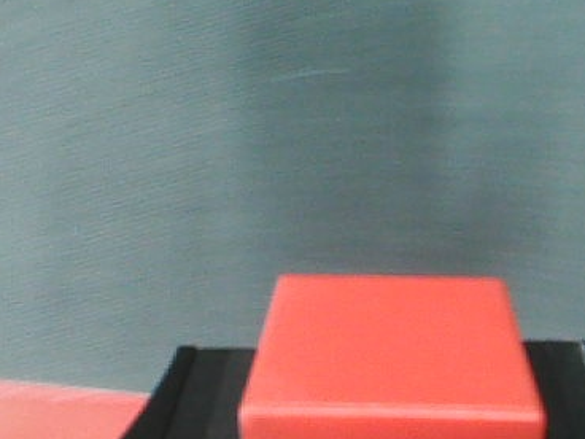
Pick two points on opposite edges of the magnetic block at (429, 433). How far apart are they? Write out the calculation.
True size ≈ 3.4 cm
Endpoints: (240, 433), (544, 433)
Size in the image = 544 - 240 = 304 px
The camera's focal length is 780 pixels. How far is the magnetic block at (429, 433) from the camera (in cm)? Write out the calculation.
Depth = focal length · true size / size in the image = 780 · 3.4 / 304 = 8.7 cm
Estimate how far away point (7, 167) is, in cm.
21.6
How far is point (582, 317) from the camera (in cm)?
20.5
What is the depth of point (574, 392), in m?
0.100
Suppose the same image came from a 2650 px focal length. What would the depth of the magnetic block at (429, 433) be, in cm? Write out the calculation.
Depth = focal length · true size / size in the image = 2650 · 3.4 / 304 = 29.6 cm
